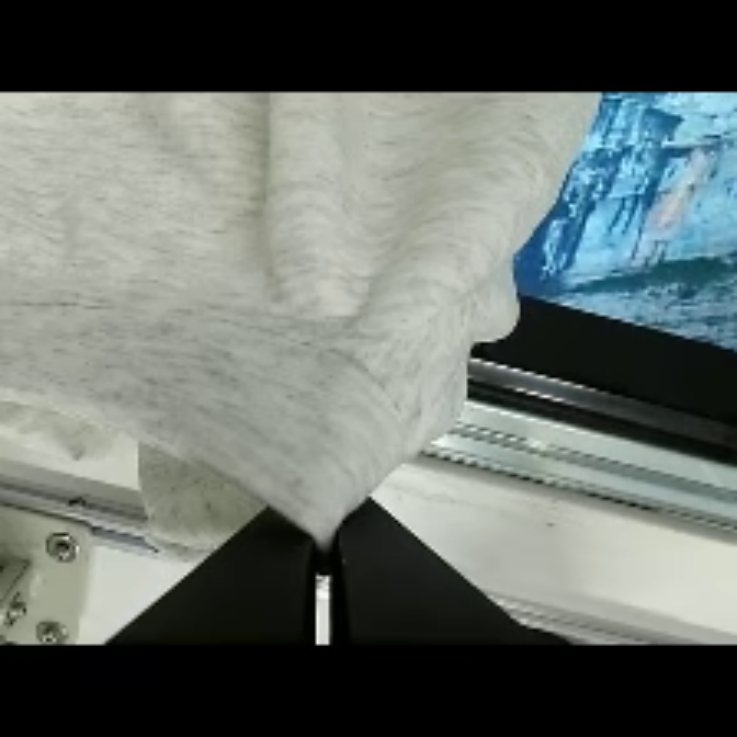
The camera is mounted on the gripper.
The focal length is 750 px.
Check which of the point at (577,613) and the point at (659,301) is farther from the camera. the point at (577,613)
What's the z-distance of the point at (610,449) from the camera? approximately 42.7 centimeters
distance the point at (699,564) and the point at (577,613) approximately 7.7 centimeters
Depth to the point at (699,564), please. approximately 45.1 centimeters
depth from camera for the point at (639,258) approximately 38.2 centimeters
